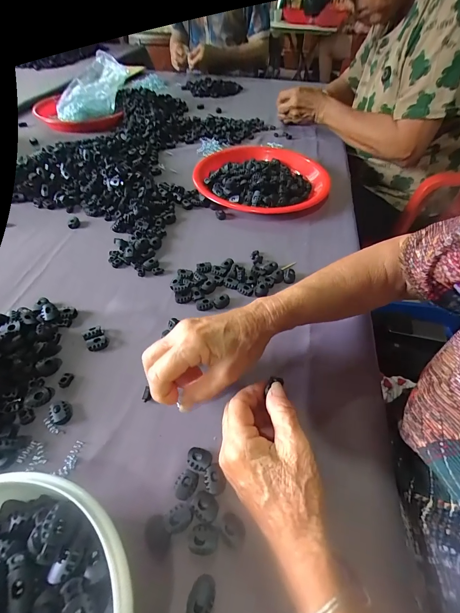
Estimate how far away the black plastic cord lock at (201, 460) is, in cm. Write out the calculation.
Edges: (199, 447), (199, 473)
Actual size ≈ 2.4 cm
Apparent size = 473 − 447 = 26 px
Focal length ≈ 290 px
Distance = focal length × actual size / apparent size = 290 × 2.4 / 26 = 26.8 cm
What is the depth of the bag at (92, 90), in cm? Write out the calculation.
Edges: (112, 56), (62, 121)
Actual size ≈ 21.0 cm
Apparent size = √((112 − 62)² + (121 − 56)²) = 82 px
Distance = focal length × actual size / apparent size = 290 × 21.0 / 82 = 74.3 cm
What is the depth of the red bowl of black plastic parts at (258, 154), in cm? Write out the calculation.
Edges: (192, 179), (331, 179)
Actual size ≈ 27.5 cm
Apparent size = 331 − 192 = 139 px
Distance = focal length × actual size / apparent size = 290 × 27.5 / 139 = 57.4 cm
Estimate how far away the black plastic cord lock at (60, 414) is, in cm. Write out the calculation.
Edges: (60, 400), (60, 425)
Actual size ≈ 2.4 cm
Apparent size = 425 − 400 = 25 px
Distance = focal length × actual size / apparent size = 290 × 2.4 / 25 = 27.8 cm
